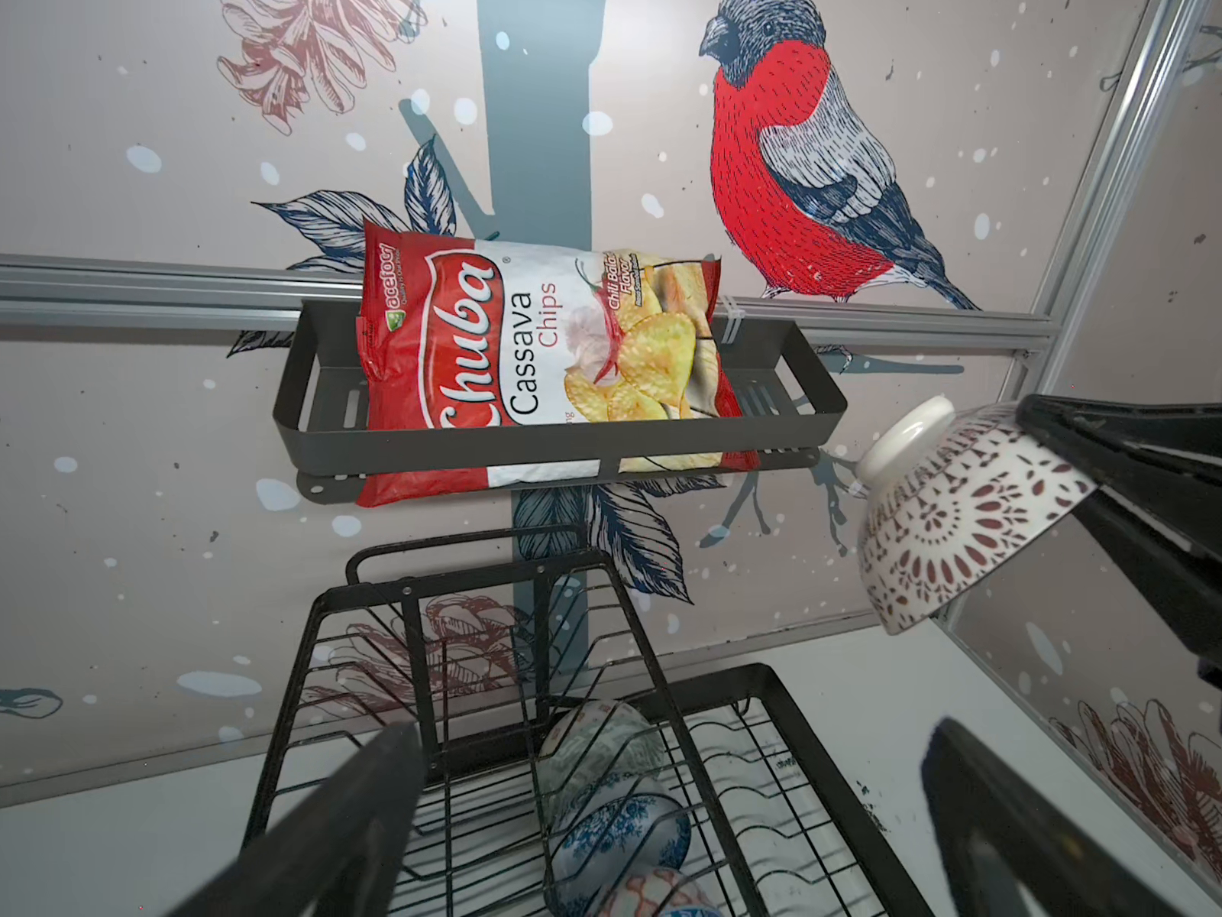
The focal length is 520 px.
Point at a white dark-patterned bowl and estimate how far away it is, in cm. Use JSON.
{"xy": [969, 485], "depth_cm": 17.4}
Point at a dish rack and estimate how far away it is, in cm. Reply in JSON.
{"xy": [780, 857], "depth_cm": 46.2}
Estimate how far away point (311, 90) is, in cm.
36.4
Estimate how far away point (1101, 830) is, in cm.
52.9
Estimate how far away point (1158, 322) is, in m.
0.559
